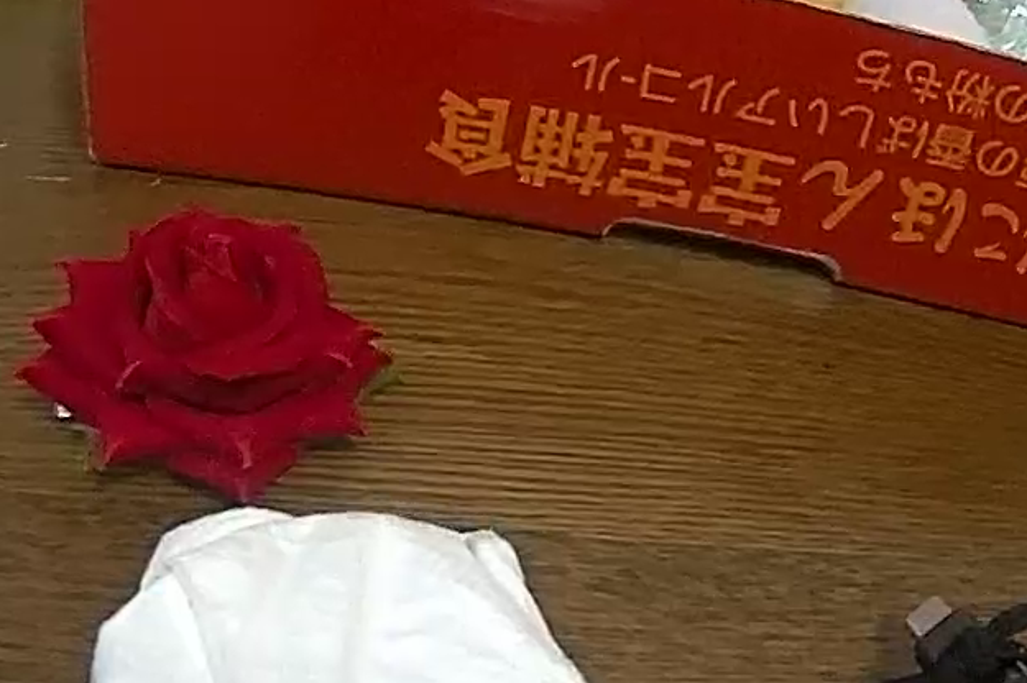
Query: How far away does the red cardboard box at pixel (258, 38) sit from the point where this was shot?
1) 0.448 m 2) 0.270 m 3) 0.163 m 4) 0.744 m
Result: 2) 0.270 m
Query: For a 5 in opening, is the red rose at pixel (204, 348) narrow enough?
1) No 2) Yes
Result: 2) Yes
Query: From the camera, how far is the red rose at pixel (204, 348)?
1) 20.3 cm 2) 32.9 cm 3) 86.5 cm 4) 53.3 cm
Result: 1) 20.3 cm
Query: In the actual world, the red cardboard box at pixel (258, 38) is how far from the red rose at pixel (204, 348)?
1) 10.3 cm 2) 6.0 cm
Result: 1) 10.3 cm
